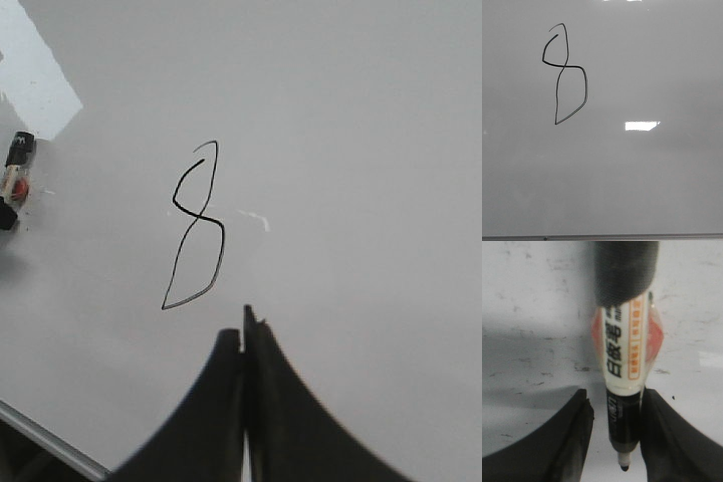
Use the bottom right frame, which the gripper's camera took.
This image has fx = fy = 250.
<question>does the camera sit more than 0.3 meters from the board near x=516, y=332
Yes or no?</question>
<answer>No</answer>
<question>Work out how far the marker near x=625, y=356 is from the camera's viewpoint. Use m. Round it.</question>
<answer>0.08 meters from the camera.</answer>
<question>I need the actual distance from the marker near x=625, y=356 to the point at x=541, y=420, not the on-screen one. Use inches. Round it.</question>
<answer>About 4 inches.</answer>
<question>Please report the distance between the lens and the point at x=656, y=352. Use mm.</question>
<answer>Depth: 107 millimeters.</answer>
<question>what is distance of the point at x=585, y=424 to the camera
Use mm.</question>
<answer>I'd say 102 millimeters.</answer>
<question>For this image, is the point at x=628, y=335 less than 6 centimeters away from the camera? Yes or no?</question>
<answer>No</answer>
